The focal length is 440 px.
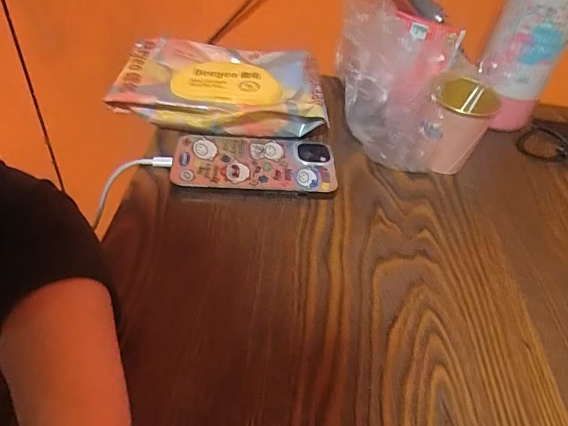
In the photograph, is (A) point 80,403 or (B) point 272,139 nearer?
(A) point 80,403

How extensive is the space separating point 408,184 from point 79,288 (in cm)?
30.3

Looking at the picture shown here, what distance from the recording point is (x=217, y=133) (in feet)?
1.431

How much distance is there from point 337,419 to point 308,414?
0.69 inches

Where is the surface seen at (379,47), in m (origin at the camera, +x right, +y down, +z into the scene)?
(0.096, -0.166, 0.442)

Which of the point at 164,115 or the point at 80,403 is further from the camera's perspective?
the point at 164,115

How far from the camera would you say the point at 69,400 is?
7.26 inches

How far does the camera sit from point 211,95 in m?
0.450

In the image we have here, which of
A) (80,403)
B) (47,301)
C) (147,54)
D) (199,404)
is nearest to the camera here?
(80,403)

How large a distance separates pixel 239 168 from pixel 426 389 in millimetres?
233

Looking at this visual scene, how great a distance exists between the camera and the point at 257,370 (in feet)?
0.925

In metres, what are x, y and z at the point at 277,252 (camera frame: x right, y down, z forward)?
(-0.005, 0.031, 0.350)

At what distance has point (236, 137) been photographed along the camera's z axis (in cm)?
43.5

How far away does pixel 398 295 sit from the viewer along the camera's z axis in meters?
0.328

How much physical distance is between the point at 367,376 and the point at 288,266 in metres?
0.099

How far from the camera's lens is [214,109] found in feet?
1.415

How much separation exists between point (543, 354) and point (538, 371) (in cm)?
1.6

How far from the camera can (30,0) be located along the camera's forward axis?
0.527m

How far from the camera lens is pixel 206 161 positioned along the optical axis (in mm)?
405

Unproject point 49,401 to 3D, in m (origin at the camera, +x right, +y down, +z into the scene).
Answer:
(-0.097, 0.078, 0.187)

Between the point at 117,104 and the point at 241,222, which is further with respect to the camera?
the point at 117,104

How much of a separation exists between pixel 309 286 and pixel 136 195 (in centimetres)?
17.0

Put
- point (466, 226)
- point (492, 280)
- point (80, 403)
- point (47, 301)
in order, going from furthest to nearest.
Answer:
point (466, 226) > point (492, 280) > point (47, 301) > point (80, 403)
